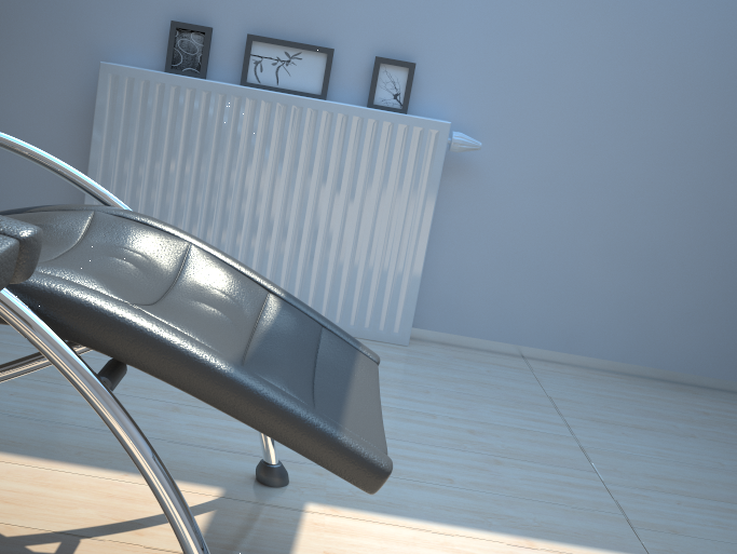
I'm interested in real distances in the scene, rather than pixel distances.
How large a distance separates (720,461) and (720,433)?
291 millimetres

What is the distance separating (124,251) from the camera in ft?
5.54

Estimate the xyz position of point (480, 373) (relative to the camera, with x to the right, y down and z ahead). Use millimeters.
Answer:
(378, 325, 3243)

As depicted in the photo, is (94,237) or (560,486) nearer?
(94,237)

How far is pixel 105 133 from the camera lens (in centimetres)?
324

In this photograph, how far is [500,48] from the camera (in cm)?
333

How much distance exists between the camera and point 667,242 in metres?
3.49

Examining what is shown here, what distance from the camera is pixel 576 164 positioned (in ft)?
11.2

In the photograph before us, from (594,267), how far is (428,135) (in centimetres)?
79

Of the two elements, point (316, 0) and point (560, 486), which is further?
point (316, 0)

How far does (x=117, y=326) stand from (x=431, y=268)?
2281 mm

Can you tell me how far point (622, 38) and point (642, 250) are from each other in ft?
2.46

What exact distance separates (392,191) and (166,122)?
80cm

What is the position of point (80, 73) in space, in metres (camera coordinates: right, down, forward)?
(-1.01, -0.71, 3.32)

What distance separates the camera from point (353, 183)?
3291mm

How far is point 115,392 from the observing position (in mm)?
2448

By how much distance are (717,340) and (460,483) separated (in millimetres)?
1692

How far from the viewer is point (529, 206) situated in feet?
11.3

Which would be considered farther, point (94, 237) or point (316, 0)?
point (316, 0)

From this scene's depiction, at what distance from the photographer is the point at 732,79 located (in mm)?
3375

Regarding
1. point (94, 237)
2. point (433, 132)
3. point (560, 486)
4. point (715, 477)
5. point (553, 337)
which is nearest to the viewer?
point (94, 237)

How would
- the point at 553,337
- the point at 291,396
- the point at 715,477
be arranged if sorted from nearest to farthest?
1. the point at 291,396
2. the point at 715,477
3. the point at 553,337

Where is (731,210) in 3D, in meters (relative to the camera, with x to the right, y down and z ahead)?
(1.29, -0.24, 3.47)
